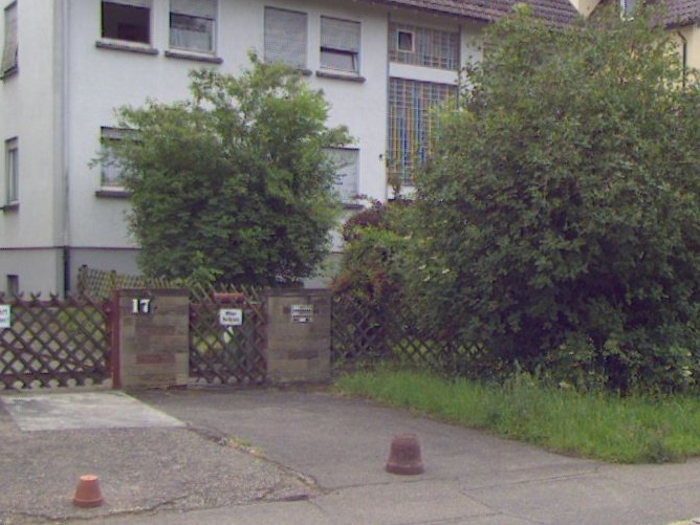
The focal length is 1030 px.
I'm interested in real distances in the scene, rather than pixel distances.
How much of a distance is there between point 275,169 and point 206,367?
9.46m

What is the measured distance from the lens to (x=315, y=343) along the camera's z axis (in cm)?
1098

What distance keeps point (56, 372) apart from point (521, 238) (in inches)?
229

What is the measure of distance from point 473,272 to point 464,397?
4.28 m

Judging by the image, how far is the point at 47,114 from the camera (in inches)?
801

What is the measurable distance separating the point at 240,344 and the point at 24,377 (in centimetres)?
310

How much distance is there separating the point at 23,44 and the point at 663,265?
1495cm

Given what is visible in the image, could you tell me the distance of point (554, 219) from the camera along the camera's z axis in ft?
37.5

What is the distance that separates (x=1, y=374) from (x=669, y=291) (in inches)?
294

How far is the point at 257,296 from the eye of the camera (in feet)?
43.6

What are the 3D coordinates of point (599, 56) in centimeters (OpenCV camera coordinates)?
(288, -227, 1183)

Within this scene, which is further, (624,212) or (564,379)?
(624,212)

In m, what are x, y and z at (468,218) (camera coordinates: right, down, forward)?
(1.40, -0.48, 12.02)

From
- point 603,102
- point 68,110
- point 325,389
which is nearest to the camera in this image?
point 325,389

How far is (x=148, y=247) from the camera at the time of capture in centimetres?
1249

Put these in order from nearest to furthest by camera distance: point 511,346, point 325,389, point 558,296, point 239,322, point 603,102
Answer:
point 325,389
point 511,346
point 603,102
point 558,296
point 239,322

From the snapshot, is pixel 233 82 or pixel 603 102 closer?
pixel 603 102

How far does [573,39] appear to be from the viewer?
1144 cm

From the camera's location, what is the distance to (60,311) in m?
11.9

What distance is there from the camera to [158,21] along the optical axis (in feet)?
69.9

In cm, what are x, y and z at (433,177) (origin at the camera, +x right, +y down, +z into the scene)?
(109, -104, 1336)

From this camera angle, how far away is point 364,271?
578 inches

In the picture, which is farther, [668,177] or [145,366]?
[668,177]
